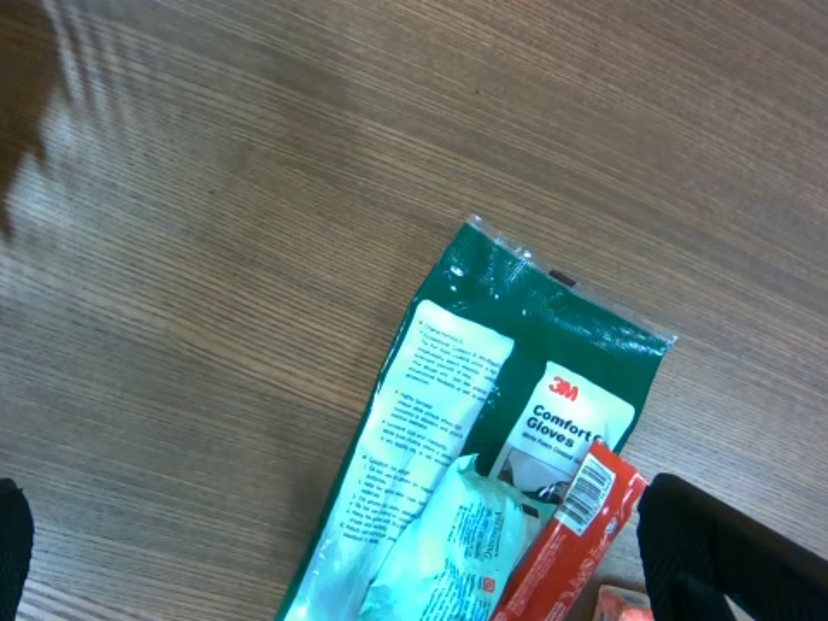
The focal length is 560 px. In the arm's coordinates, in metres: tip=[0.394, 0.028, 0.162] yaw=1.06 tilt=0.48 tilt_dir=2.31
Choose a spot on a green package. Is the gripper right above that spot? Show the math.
Green package: at (516, 373)
Spot straight below the gripper: (286, 381)
Offset right in the image ≈ 0.110 m
Offset up in the image ≈ 0.004 m
Image right, in the arm's axes = (cos(yaw), sin(yaw)) = (cos(1.06), sin(1.06)) = (0.489, 0.872)
Image up, in the arm's axes = (-sin(yaw), cos(yaw)) = (-0.872, 0.489)
Move = offset right * image right + offset up * image up = 0.110 * (0.489, 0.872) + 0.004 * (-0.872, 0.489) = (0.050, 0.098) m
Goal = tip + move = (0.394, 0.028) + (0.050, 0.098) = (0.444, 0.126) m
Length of the move = sqrt(0.050^2 + 0.098^2) = 0.110 m
Lined up (within 0.02 m)? 0.110 >= 0.02, so no
